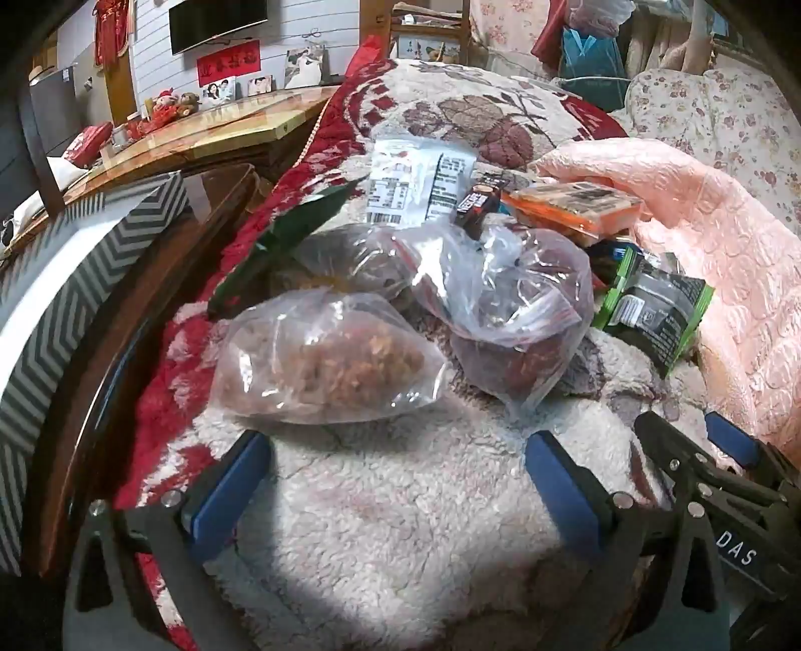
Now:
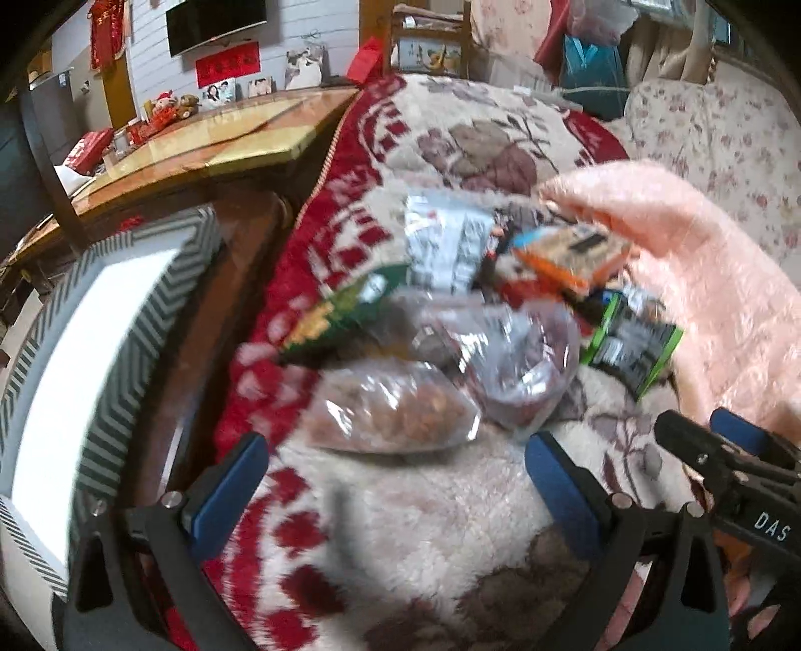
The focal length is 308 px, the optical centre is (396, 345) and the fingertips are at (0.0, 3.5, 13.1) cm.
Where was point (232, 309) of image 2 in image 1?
[180, 266]
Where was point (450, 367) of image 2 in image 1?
[414, 312]
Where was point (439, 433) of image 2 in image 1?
[378, 391]
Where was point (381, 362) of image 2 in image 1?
[305, 293]
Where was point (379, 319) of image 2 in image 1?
[309, 237]
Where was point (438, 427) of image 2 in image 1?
[375, 382]
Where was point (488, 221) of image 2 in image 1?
[470, 159]
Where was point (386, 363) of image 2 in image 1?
[312, 294]
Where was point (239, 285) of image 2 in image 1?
[193, 244]
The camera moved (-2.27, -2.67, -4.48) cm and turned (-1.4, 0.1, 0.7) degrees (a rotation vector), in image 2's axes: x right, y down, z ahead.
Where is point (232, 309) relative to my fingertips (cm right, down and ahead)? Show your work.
Same point in image 1: (180, 266)
Lens distortion: too large to triangulate
Estimated depth ≈ 20.3 cm
Right of the camera ≈ -12.1 cm
Down from the camera ≈ -2.6 cm
Offset = (right, down, depth) − fingertips = (-12.1, -2.6, 20.3) − (0.0, 3.5, 13.1) = (-12.1, -6.1, 7.2) cm
Between the fingers? no
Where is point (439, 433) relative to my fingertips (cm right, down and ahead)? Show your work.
Same point in image 1: (378, 391)
Lens distortion: small
Corrected for the turn = (378, 391) rotated by (1.4, -0.1, -0.7) degrees = (378, 384)
Disparity in x = 378 − 439 = -61 px
Pixels from centre = 378 − 396 = -18 px
Depth = (focal length × move right − pixels from centre × move ahead) ÷ disparity = (308 × (-2.27) − (-18) × (-4.48)) ÷ (-61) = (-699.16 − 80.64) ÷ (-61) = -779.8 ÷ (-61) = 12.8 cm
Right of the camera ≈ 1.9 cm
Down from the camera ≈ 3.8 cm
Offset = (right, down, depth) − fingertips = (1.9, 3.8, 12.8) − (0.0, 3.5, 13.1) = (1.9, 0.3, -0.3) cm
Between the fingers? yes
